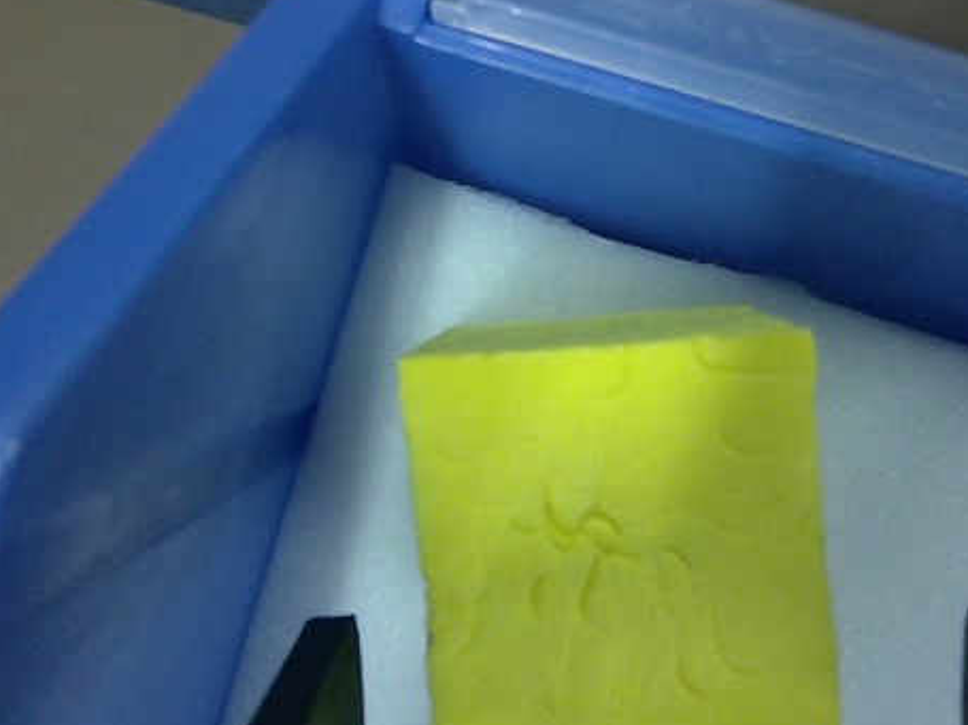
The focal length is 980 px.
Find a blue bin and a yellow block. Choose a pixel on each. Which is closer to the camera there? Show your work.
Blue bin: at (92, 470), depth ≈ 11.1 cm
Yellow block: at (618, 492), depth ≈ 13.5 cm
Comparison: 11.1 < 13.5
Closer to the camera: blue bin
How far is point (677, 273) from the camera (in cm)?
19.2
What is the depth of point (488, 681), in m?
0.14
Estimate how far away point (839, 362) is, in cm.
19.1
